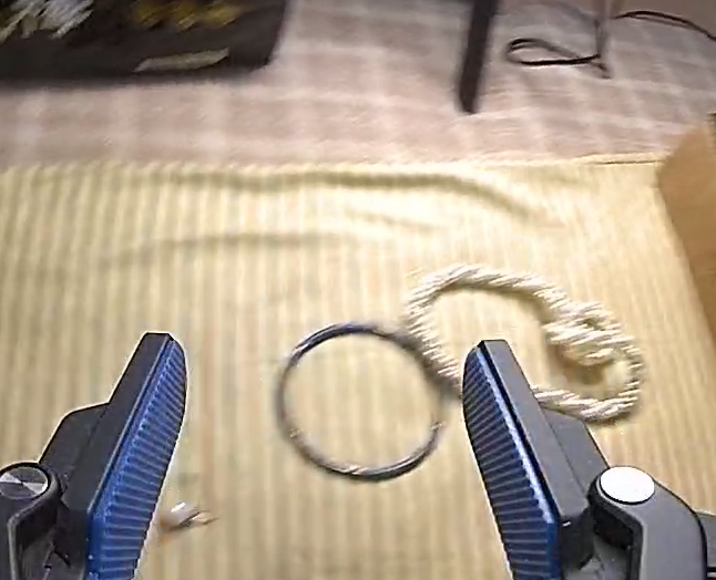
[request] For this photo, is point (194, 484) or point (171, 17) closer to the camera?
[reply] Pretty sure it's point (194, 484).
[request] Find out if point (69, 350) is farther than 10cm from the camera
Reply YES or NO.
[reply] YES
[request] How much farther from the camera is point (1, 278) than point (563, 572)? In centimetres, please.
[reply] Point (1, 278) sits 20cm further back.
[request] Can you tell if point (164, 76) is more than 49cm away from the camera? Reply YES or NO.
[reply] NO
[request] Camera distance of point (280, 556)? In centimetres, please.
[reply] Roughly 25cm from the viewpoint.
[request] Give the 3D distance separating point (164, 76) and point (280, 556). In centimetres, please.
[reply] Looks like 25cm.
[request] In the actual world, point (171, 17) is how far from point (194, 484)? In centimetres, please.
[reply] Approximately 23cm.
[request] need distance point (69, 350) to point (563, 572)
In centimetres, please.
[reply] Looks like 24cm.
